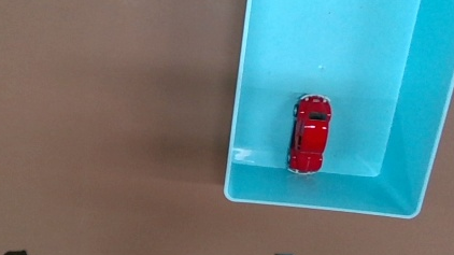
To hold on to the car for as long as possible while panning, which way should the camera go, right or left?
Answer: Right.
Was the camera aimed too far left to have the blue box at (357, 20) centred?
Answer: Yes.
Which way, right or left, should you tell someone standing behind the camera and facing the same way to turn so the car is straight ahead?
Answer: Right.
